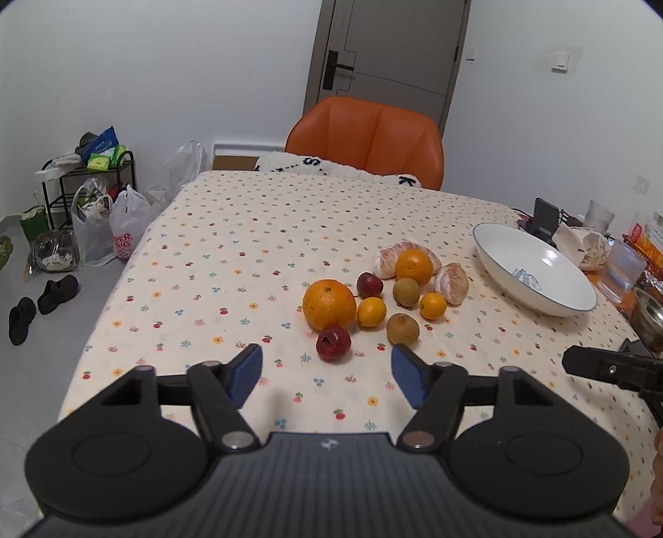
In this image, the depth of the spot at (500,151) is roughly 1.2 m.
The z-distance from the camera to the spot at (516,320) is 0.3 m.
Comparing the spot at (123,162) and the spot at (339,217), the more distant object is the spot at (123,162).
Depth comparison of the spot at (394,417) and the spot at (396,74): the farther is the spot at (396,74).
